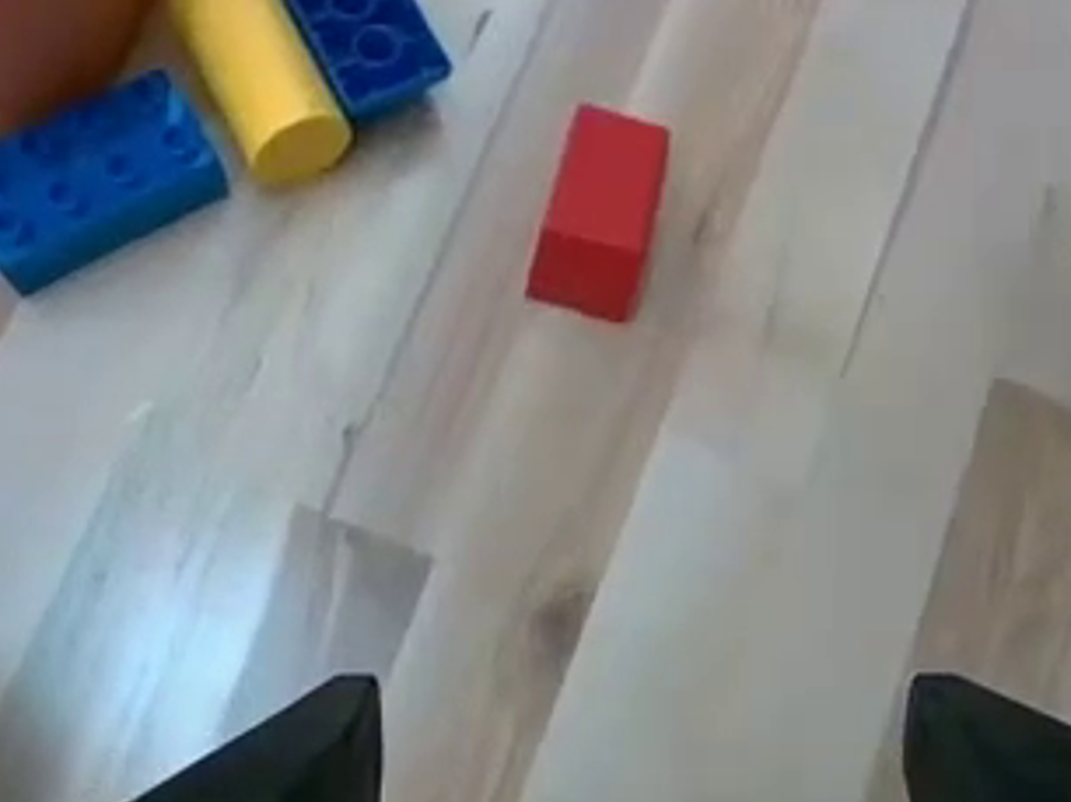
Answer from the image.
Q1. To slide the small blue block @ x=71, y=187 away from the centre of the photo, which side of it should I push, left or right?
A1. right

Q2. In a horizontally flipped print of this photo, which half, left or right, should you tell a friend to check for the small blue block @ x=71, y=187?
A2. right

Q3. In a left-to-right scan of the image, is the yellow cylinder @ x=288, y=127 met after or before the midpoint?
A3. before

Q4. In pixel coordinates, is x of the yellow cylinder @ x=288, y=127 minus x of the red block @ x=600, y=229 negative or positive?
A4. negative

